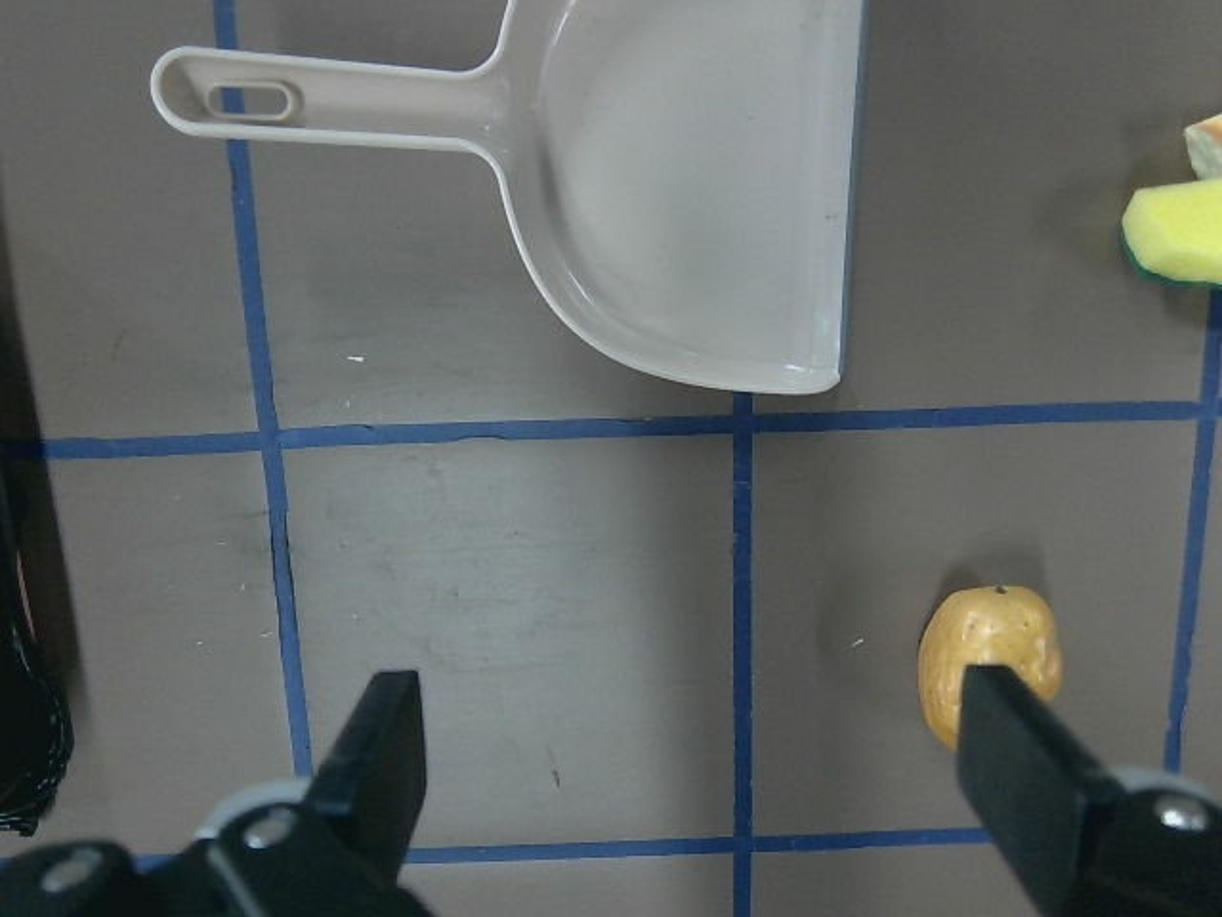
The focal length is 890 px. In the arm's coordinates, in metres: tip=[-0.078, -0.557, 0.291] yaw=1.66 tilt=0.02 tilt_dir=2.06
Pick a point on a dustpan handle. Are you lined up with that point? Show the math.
Dustpan handle: pixel (308, 100)
Where the gripper would land: (650, 417)
Error right in the image: about -0.134 m
Error up in the image: about 0.140 m
Image right, in the arm's axes = (cos(yaw), sin(yaw)) = (cos(1.66), sin(1.66)) = (-0.089, 0.996)
Image up, in the arm's axes = (-sin(yaw), cos(yaw)) = (-0.996, -0.089)
Move = error right * image right + error up * image up = -0.134 * (-0.089, 0.996) + 0.140 * (-0.996, -0.089) = (-0.128, -0.146) m
New position = tip + move = (-0.078, -0.557) + (-0.128, -0.146) = (-0.206, -0.703) m
Length of the move = sqrt((-0.128)^2 + (-0.146)^2) = 0.194 m
Lined up (within 0.02 m)? 0.194 >= 0.02, so no
